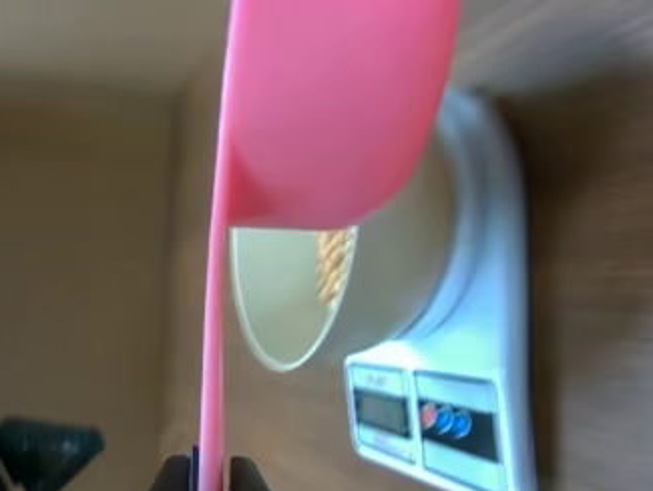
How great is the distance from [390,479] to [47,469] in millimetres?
227

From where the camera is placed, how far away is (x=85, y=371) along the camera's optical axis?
1061 mm

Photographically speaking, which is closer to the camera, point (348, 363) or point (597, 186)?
point (597, 186)

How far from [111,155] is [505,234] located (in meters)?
0.913

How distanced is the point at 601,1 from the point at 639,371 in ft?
0.516

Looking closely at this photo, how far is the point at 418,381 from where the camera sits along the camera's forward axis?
37.3 cm

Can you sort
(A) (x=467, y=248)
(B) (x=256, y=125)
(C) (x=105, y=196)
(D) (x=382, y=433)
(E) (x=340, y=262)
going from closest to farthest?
(B) (x=256, y=125)
(A) (x=467, y=248)
(E) (x=340, y=262)
(D) (x=382, y=433)
(C) (x=105, y=196)

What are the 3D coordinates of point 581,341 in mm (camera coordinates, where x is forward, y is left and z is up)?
(303, -108, -41)

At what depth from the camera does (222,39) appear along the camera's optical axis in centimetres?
87.2

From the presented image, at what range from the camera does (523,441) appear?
1.029 ft

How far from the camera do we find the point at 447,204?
0.316m

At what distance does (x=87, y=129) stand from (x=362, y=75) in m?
1.089

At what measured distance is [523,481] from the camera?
31.2cm

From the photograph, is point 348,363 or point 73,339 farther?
point 73,339

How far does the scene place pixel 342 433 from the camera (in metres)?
0.496

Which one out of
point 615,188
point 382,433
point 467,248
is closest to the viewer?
point 615,188

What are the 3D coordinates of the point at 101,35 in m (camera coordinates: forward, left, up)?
(0.880, 0.317, 0.297)

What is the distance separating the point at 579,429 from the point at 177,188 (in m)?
0.862

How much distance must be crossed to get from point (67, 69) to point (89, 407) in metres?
0.564

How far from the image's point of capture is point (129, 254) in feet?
3.621

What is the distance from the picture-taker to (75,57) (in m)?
0.948

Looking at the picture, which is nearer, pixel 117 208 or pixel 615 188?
pixel 615 188

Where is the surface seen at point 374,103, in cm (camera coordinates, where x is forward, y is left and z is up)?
(9.6, -0.6, 2.0)
